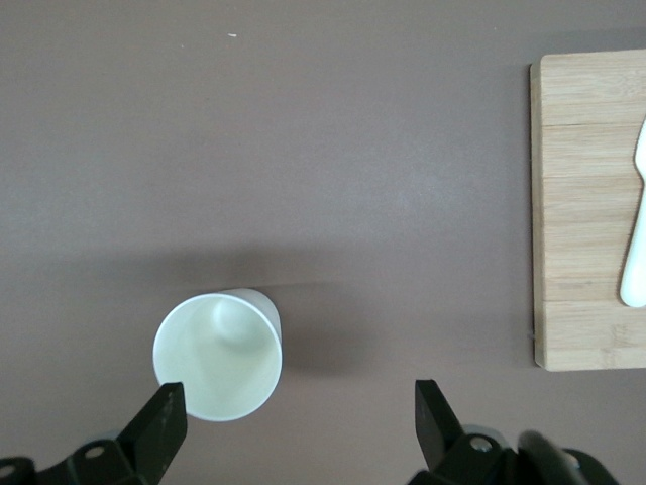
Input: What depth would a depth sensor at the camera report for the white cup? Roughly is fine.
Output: Roughly 31 cm from the viewpoint.
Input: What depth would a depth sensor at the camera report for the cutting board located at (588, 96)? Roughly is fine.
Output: Roughly 29 cm from the viewpoint.
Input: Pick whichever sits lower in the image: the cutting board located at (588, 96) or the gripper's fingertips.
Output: The gripper's fingertips are lower in the image.
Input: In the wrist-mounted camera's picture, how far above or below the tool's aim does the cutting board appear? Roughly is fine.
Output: I'd say 15 cm up.
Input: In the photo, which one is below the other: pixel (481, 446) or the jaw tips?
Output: In the photo, pixel (481, 446) is below the jaw tips.
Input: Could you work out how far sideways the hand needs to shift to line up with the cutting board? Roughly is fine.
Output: Something like 21 cm right.
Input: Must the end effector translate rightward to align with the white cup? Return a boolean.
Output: False
